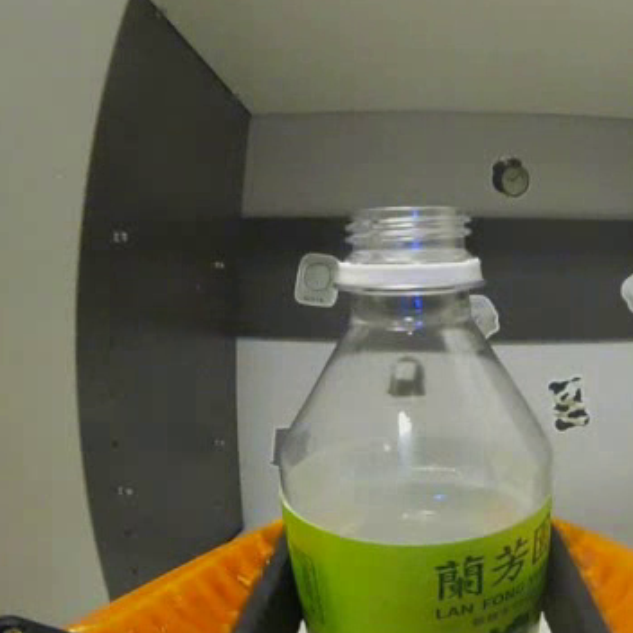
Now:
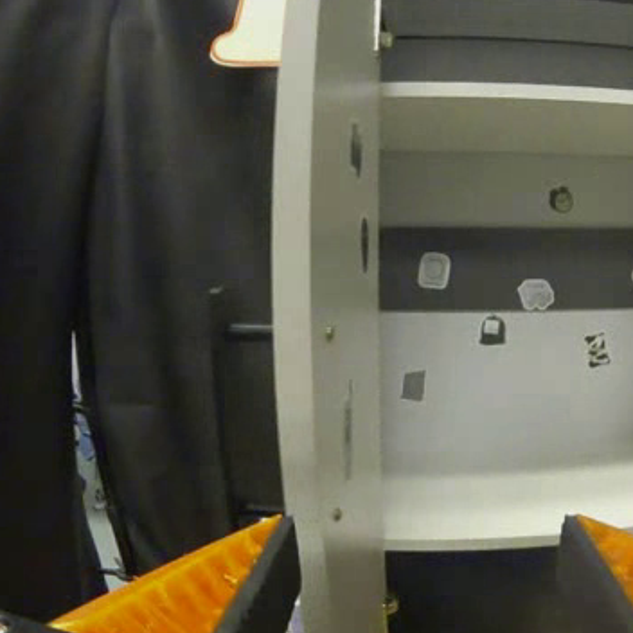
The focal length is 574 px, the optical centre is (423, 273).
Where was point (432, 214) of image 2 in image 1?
[319, 199]
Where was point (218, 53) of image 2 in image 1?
hidden
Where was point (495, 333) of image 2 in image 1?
[411, 379]
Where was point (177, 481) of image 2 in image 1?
hidden
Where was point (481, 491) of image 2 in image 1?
hidden
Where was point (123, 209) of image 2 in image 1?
out of view
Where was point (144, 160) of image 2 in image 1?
out of view
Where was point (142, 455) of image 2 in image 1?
out of view
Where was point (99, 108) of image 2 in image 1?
out of view
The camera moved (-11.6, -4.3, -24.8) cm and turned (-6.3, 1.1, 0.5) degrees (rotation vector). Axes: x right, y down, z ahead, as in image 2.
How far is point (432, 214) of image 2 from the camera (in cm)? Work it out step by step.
In image 1: (319, 199)
Lens distortion: too large to triangulate
Depth by eye ≈ 73.5 cm
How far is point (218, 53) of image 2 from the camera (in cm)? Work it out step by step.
In image 1: hidden, so can't triangulate
Depth by eye ≈ 74.1 cm
